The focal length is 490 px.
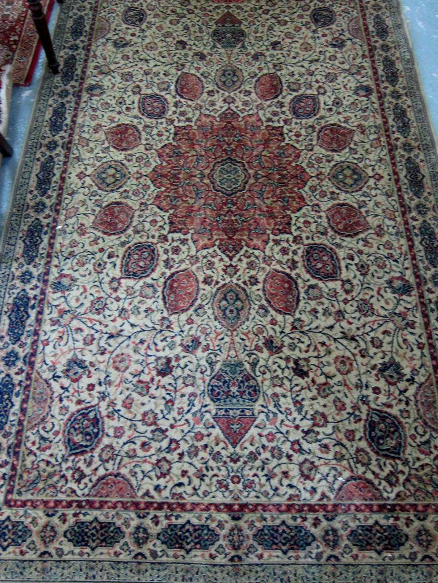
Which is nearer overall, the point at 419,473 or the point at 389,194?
the point at 419,473

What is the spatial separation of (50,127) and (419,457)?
1663mm

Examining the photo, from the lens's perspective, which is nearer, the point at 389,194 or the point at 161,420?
the point at 161,420

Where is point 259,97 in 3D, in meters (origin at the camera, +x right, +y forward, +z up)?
(0.16, 1.93, 0.77)

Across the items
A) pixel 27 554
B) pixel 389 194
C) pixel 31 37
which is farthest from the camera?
pixel 31 37

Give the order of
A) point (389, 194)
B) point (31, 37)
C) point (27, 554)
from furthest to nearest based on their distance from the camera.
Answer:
point (31, 37) → point (389, 194) → point (27, 554)

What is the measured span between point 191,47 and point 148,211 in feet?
2.78

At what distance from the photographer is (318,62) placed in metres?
2.01

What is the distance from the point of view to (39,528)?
1.23 metres

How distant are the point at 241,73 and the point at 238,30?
0.86ft

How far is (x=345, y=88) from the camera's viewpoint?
6.37ft

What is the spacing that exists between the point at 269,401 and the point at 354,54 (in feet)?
4.94

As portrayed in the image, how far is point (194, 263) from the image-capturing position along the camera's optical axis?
1591 millimetres

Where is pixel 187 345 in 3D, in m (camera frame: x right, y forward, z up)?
(-0.09, 1.46, -0.16)

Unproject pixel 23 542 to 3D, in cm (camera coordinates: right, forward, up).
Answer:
(-48, 121, -62)

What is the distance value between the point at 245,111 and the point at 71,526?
4.99 feet

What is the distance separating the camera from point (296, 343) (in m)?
1.46

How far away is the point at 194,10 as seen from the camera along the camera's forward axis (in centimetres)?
215

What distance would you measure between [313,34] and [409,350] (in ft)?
4.69

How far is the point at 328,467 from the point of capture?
1297mm

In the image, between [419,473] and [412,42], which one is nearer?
[419,473]

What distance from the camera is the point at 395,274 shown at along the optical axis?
1.57m

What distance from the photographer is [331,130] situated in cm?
185
